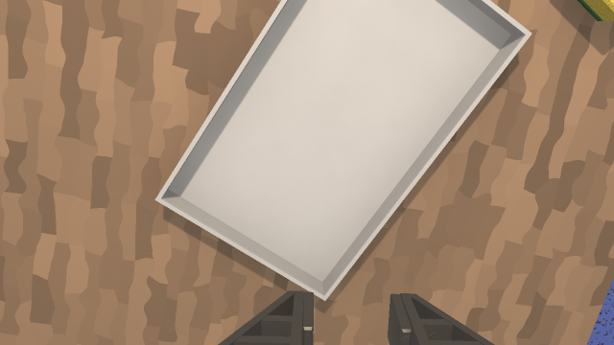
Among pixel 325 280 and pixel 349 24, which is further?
pixel 325 280

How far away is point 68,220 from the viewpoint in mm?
377

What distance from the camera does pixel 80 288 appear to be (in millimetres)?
394

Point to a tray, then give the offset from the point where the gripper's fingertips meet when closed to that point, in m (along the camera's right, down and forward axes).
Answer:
(336,126), offset (0.011, -0.068, 0.244)

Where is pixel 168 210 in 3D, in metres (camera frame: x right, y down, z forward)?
(-0.107, 0.029, 0.377)

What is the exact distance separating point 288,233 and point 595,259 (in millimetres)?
253

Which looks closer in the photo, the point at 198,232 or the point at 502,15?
the point at 502,15

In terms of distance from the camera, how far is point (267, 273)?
1.296 feet

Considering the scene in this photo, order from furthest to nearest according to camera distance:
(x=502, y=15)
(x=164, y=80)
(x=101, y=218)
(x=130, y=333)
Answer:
(x=130, y=333) → (x=101, y=218) → (x=164, y=80) → (x=502, y=15)

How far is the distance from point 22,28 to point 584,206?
1.441 ft

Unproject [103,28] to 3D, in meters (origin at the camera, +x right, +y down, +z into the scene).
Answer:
(-0.142, -0.100, 0.338)

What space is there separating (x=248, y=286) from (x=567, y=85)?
28.9 centimetres

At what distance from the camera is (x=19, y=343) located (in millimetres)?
406

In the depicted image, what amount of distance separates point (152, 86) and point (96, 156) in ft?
0.226

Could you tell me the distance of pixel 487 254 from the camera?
39.6 cm

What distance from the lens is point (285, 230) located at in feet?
1.252

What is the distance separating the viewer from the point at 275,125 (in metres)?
0.358

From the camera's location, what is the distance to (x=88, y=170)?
36.6cm
